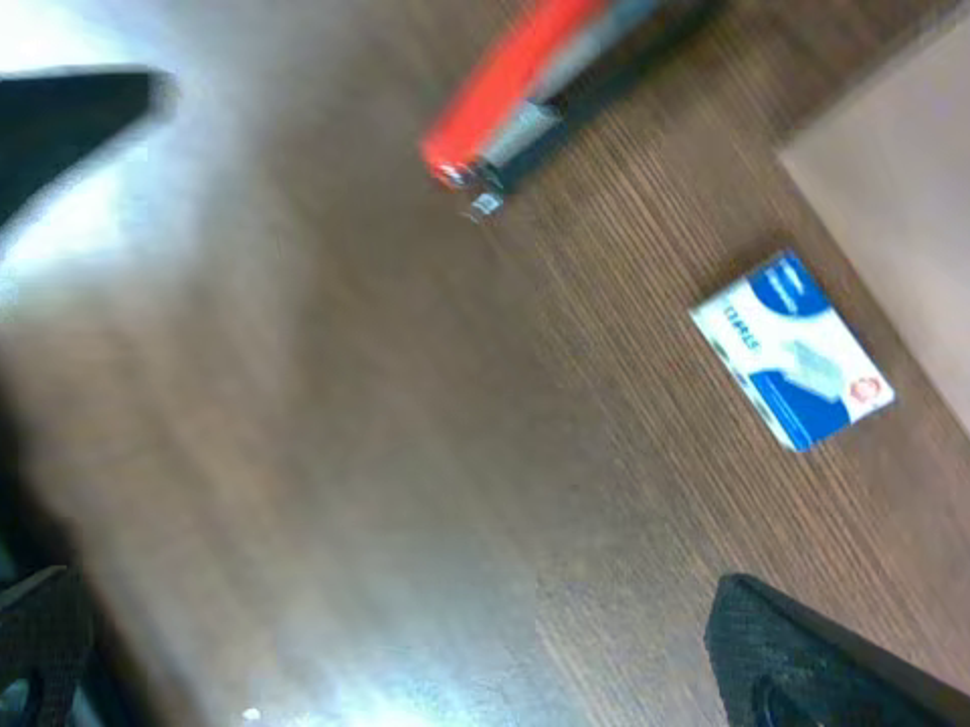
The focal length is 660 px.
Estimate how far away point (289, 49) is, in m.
0.239
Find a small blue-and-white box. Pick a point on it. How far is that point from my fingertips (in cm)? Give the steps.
Where the fingertips would meet: pixel (399, 601), depth ≈ 9.5 cm
Small blue-and-white box: pixel (795, 356), depth ≈ 19.3 cm
Ahead = object depth - fingertip depth = 19.3 - 9.5 = 9.8 cm
Right of the fingertips ≈ 11.7 cm
Down from the fingertips ≈ -3.6 cm
Distance = √(ahead² + right² + down²) = √(9.8² + 11.7² + (-3.6)²) = 15.7 cm
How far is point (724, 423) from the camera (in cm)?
21.2
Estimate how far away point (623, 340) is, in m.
0.218
